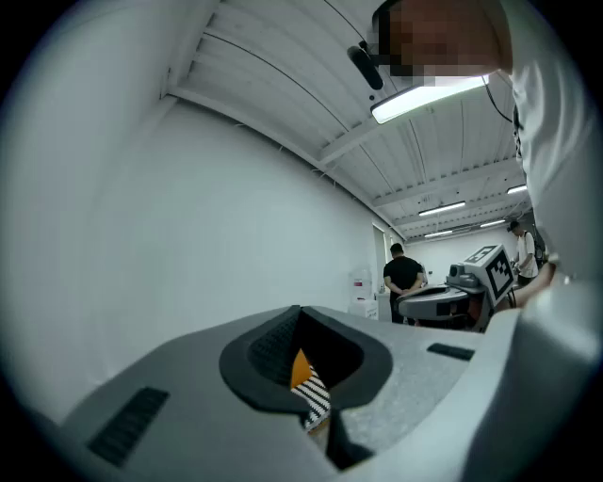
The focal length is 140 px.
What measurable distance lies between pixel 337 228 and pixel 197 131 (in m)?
2.368

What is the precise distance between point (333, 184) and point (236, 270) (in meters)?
2.326

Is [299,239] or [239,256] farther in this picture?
[299,239]

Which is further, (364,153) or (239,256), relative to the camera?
(364,153)

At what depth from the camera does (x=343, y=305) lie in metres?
2.042

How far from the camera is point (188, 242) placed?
37.60 inches

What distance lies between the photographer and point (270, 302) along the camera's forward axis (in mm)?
1319

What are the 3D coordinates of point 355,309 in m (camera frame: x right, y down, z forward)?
(0.827, 1.071, 2.016)

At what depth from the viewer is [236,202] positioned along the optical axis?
1320 mm

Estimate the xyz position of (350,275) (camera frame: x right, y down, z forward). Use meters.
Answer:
(0.820, 0.589, 2.303)

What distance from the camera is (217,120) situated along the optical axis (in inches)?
49.17

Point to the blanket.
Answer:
[315,394]

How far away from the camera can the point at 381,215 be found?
3595mm

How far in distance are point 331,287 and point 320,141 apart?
7.244ft

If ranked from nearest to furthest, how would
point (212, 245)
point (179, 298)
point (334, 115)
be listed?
point (179, 298) → point (212, 245) → point (334, 115)

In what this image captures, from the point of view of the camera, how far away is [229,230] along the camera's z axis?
121.9cm

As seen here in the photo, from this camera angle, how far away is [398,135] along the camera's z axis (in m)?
1.658

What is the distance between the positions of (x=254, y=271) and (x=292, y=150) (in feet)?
5.569
